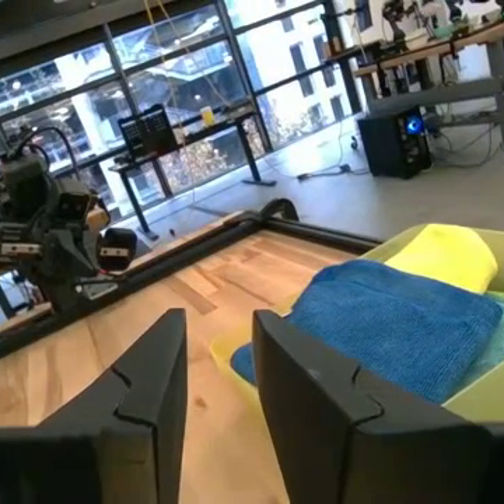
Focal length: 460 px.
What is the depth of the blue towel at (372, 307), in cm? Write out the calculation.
Actual span ~ 13.7 cm
Opposite edges: (312, 279), (475, 357)
Span in the image = sqrt((475 - 312)**2 + (357 - 279)**2) = 181 px
Distance from the camera = focal length * actual span / span in the image = 460 * 13.7 / 181 = 34.8 cm
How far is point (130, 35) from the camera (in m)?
4.280
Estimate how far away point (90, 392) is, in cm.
6.6
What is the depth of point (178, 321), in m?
0.096
